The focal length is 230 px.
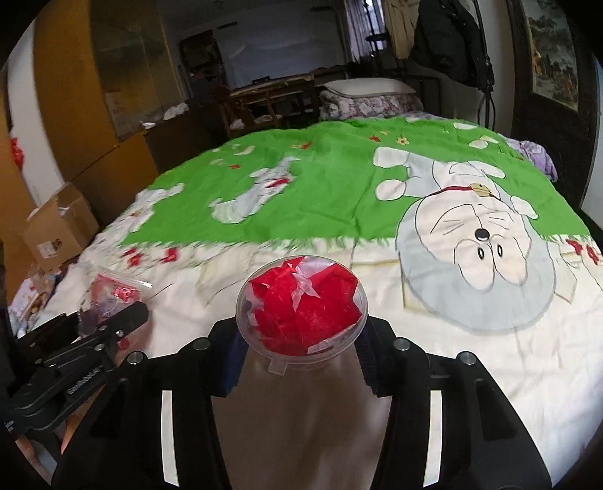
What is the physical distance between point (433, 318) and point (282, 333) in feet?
0.342

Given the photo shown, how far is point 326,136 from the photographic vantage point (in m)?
0.409

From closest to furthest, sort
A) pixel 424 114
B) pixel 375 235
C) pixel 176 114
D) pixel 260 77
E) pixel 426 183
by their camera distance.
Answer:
pixel 375 235 < pixel 426 183 < pixel 176 114 < pixel 424 114 < pixel 260 77

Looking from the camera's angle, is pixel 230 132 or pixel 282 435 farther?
pixel 230 132

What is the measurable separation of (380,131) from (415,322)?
1.329 ft

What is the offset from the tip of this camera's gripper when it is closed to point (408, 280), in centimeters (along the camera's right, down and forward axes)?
(7.6, -0.7, 2.7)

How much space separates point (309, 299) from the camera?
9.5 centimetres

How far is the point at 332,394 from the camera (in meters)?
0.107

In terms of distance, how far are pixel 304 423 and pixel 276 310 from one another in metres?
0.072

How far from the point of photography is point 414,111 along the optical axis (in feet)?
4.897

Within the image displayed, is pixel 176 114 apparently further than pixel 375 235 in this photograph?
Yes

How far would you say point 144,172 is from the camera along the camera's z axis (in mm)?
730

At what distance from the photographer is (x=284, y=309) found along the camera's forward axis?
9.2cm

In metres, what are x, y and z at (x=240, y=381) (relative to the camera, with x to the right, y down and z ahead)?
(-0.038, 0.087, 0.120)

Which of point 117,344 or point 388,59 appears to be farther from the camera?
point 388,59

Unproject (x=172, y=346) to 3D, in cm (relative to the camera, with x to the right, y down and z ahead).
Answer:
(-10.1, 8.2, 14.6)

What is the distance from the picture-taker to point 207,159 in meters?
0.513

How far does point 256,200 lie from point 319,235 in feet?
0.375

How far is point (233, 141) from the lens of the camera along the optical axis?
60.6cm

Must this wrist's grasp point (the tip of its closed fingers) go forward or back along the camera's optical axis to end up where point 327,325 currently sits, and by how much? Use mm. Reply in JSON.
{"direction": "back", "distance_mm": 43}

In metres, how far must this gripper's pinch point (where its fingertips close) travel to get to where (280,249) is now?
0.084

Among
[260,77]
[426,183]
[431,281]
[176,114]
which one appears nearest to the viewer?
[431,281]

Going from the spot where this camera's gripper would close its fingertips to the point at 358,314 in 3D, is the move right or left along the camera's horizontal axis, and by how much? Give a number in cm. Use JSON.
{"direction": "right", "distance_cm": 2.1}

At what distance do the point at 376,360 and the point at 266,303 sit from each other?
5.0cm

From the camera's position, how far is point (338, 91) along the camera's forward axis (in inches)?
58.46

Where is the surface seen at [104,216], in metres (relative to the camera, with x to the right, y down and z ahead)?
(-0.894, -0.112, 0.761)

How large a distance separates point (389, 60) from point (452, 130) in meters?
2.249
